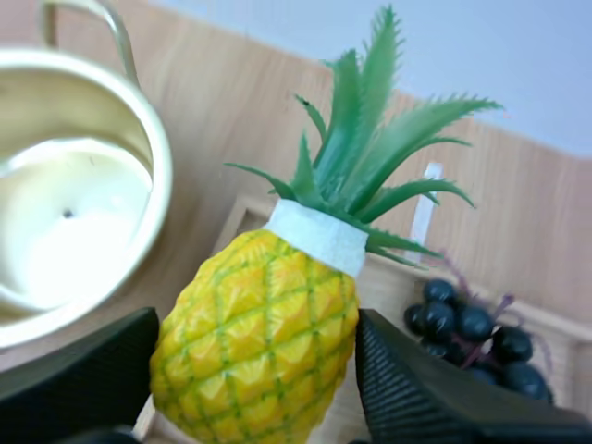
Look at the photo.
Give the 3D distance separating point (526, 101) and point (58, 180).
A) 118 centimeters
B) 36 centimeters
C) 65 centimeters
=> B)
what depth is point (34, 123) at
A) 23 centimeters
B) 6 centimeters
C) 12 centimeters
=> A)
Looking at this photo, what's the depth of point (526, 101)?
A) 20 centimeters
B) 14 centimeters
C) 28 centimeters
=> C)
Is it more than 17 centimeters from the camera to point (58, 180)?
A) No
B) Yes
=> B)
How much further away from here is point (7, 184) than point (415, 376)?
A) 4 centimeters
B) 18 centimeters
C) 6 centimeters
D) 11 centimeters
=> B)
